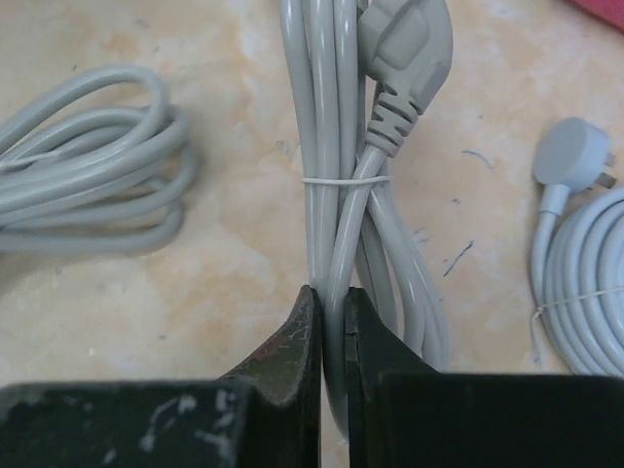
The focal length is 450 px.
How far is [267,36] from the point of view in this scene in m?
0.22

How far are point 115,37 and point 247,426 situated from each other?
0.22m

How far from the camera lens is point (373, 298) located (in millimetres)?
147

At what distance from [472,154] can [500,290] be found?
0.237 ft

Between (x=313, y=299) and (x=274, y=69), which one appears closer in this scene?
(x=313, y=299)

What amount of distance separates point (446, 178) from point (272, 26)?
115mm

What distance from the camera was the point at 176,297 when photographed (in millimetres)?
200

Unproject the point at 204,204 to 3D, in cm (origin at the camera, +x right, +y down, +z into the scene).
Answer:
(-4.8, -1.4, 20.7)

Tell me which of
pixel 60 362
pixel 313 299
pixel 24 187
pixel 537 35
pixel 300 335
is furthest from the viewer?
pixel 537 35

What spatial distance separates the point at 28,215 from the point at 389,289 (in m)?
0.13

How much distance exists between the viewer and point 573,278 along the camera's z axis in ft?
0.63

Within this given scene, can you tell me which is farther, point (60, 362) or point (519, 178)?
point (519, 178)

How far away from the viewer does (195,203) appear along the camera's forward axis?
207mm

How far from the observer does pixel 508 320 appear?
21.9 centimetres

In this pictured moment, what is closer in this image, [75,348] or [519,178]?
[75,348]

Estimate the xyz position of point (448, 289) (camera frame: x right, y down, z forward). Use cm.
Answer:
(6.9, 2.8, 21.7)

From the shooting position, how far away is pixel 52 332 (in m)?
0.19

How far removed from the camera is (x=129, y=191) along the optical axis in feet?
0.61

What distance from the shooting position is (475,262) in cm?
22.1

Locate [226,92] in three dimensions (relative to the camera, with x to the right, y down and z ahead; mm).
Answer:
(-40, -67, 215)

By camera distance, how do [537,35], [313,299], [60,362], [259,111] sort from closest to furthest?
[313,299], [60,362], [259,111], [537,35]

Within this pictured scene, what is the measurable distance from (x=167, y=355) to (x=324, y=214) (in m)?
0.11

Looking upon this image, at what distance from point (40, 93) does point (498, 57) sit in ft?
0.74
